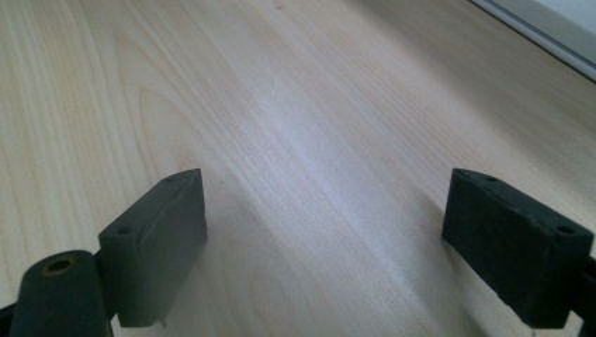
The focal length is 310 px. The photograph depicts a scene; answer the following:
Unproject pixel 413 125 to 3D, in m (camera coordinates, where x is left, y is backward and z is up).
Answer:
(-0.046, -0.122, 0.017)

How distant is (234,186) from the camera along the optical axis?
10.9 cm

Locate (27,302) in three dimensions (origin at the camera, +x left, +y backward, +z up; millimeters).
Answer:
(43, -48, -21)

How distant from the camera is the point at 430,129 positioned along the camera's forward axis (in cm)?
12.1

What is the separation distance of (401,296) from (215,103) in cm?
9.9

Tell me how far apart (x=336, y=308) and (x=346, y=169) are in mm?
47

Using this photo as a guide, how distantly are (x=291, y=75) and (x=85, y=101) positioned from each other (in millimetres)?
89

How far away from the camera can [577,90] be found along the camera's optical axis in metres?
0.130

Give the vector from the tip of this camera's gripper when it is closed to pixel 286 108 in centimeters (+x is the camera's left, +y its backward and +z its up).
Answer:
(1.4, -1.4, 3.1)

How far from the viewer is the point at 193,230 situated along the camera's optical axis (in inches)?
3.23

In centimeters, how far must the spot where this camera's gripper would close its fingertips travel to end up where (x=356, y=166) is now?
1.5

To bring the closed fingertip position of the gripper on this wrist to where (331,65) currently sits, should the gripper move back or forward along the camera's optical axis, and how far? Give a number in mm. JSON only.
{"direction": "forward", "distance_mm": 26}

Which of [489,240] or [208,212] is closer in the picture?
[489,240]

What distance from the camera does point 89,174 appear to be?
0.111 m

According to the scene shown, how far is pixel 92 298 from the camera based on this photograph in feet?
0.160

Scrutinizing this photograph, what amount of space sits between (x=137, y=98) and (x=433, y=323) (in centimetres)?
13.7

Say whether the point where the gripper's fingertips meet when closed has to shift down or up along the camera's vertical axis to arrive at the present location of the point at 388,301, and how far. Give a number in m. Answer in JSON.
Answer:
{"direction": "down", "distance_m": 0.033}

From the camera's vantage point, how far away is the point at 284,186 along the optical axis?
109mm

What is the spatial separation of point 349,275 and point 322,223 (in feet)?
0.060

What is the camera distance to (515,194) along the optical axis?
68mm

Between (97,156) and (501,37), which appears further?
(501,37)

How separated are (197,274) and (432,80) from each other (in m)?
0.122

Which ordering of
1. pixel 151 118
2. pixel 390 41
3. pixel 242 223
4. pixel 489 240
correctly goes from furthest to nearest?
pixel 390 41 > pixel 151 118 > pixel 242 223 > pixel 489 240

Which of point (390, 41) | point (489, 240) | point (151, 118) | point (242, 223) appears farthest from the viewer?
point (390, 41)

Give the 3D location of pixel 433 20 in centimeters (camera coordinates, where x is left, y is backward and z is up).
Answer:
(-6.9, -15.4, 7.5)

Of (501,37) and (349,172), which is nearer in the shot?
(349,172)

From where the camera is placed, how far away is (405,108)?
12.6 centimetres
